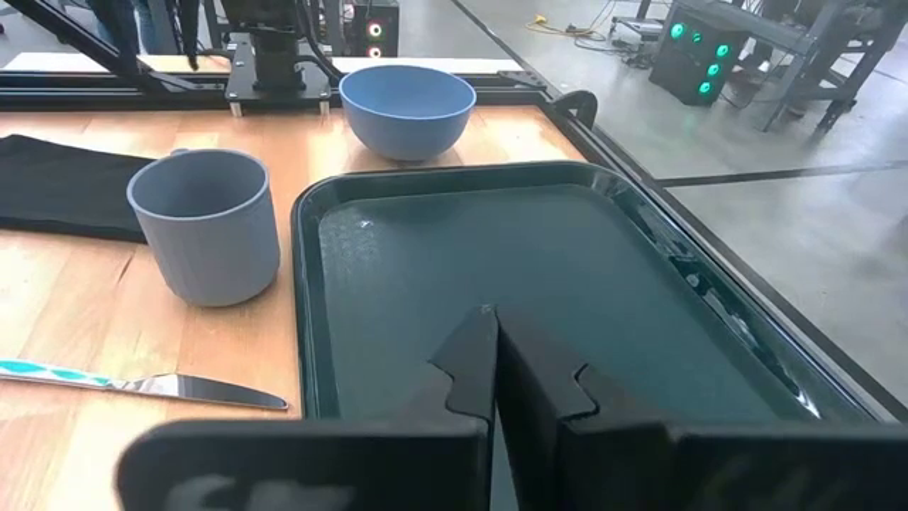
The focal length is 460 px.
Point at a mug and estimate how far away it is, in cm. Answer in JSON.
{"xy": [206, 224], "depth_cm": 28.1}
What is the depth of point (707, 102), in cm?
330.8
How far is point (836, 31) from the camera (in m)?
2.784
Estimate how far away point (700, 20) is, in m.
3.146
